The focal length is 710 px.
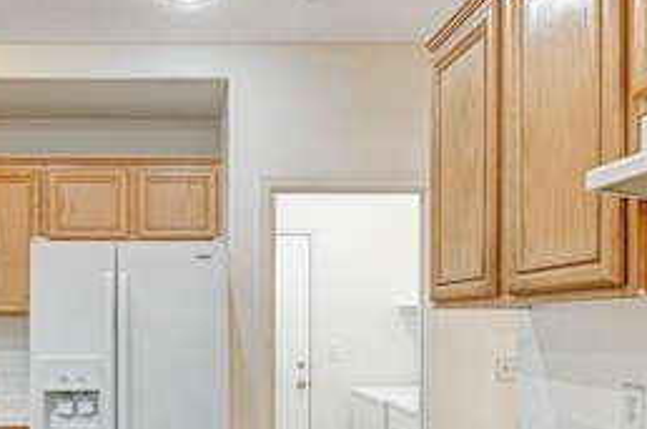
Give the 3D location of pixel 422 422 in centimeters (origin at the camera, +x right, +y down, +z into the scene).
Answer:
(45, 98, 337)

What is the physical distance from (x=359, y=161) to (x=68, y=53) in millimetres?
1428

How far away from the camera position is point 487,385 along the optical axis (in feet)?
11.4

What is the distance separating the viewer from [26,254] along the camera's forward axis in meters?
3.41

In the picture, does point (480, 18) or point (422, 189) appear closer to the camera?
point (480, 18)

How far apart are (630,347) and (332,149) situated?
183cm

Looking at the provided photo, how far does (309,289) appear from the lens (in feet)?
16.7

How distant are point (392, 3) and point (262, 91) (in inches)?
25.8

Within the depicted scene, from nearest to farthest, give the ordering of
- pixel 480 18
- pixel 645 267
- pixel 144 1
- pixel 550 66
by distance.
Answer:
pixel 645 267 < pixel 550 66 < pixel 480 18 < pixel 144 1

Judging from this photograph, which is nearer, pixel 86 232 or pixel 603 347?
pixel 603 347

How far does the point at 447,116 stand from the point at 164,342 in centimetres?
149

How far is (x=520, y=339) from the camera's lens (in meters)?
2.41

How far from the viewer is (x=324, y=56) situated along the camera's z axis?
353cm

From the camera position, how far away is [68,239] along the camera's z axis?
3.44 meters

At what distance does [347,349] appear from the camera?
5.13 metres

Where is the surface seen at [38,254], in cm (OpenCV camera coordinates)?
(-123, 16, 294)

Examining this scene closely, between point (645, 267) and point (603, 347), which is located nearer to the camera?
point (645, 267)

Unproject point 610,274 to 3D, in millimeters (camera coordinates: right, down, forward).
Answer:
(536, 131, 1529)

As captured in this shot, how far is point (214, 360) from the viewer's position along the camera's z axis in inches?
119

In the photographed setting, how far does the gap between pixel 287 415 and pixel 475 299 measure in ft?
10.5

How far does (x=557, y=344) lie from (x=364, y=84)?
173 cm

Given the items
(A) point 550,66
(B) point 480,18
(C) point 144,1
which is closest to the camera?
(A) point 550,66

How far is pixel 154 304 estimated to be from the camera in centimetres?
300
